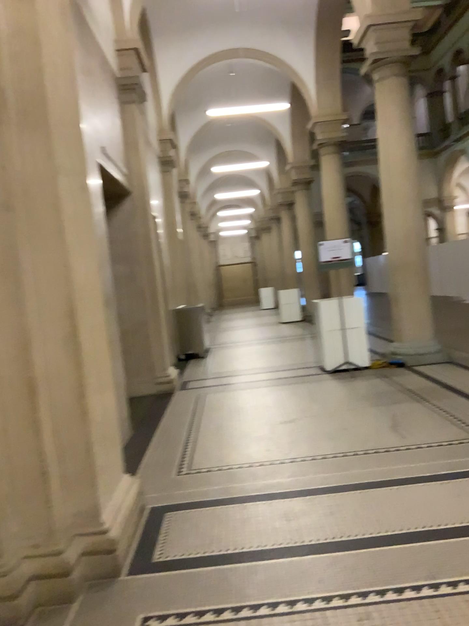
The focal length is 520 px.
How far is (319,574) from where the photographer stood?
2.43 metres

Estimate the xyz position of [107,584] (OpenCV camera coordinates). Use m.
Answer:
(-0.63, 1.33, 2.56)

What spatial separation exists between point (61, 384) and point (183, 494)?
4.39ft

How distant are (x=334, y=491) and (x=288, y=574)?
0.94 metres

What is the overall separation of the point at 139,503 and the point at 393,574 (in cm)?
173

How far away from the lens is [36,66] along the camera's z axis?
2.66 meters

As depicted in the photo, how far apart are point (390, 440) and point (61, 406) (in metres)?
2.64

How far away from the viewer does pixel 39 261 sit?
2.60 m

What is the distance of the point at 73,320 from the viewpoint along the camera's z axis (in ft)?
8.77

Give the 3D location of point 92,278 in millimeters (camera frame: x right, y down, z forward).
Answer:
(-807, -183, 2965)

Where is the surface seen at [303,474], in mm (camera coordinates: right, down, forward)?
(470, 1137, 3652)

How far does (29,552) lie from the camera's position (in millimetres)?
2436

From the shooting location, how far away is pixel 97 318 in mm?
3047

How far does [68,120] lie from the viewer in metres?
2.89

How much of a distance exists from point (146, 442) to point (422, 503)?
2.58 meters

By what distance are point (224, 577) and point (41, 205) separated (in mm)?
2024

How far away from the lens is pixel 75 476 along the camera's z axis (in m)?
2.71

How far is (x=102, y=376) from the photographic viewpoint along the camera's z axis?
3.04 m
